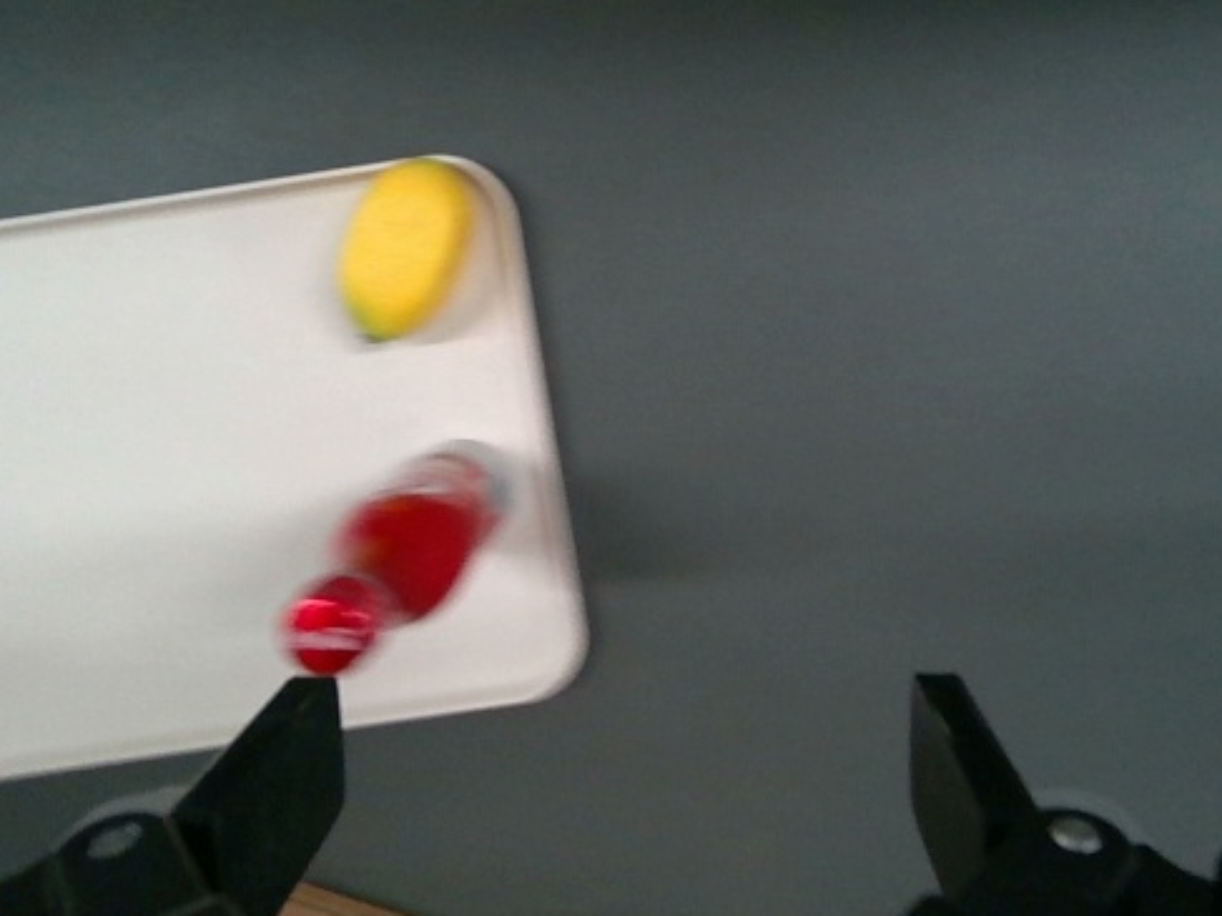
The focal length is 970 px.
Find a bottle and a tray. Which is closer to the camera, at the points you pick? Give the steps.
Bottle: at (400, 548), depth ≈ 32.8 cm
Tray: at (131, 410), depth ≈ 45.6 cm
Depths: 32.8 < 45.6
Closer to the camera: bottle
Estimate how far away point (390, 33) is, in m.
0.444
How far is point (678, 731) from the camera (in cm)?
48.0
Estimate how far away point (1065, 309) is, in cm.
46.7
